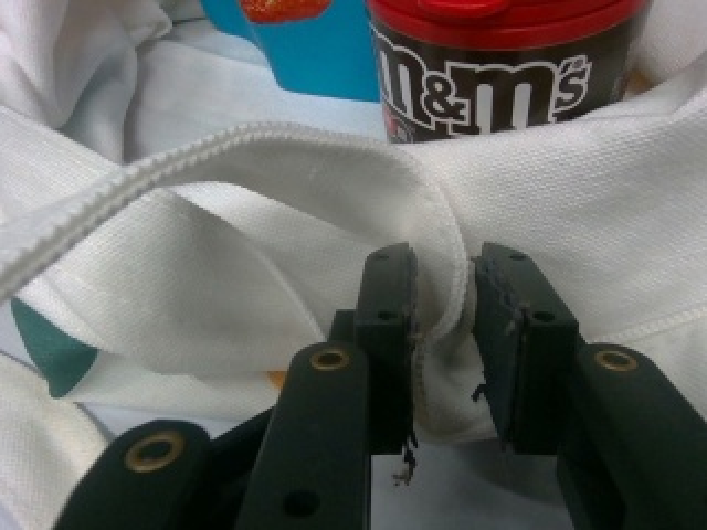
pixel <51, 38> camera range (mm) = 163
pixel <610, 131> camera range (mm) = 84
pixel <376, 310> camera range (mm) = 73
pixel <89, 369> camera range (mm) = 128
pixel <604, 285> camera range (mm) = 100
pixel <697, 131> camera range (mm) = 80
